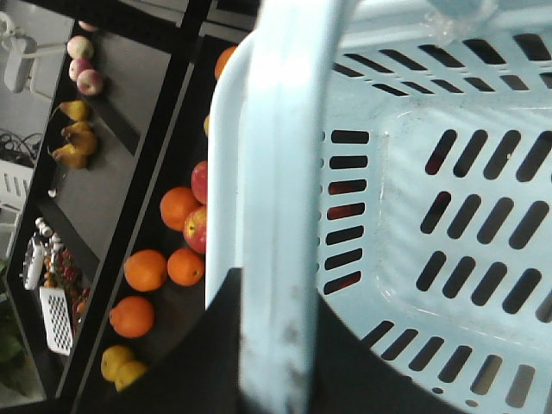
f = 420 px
### Say how far the surface at [254, 153] is from the surface at [93, 53]. Roughly is fine.
156 centimetres

### Say how far the surface at [245, 41] is from the surface at [524, 245]. Roughly is fine.
20 centimetres

### Say how far the surface at [21, 272] is from the surface at [152, 41]. Roughly is fine.
121 centimetres

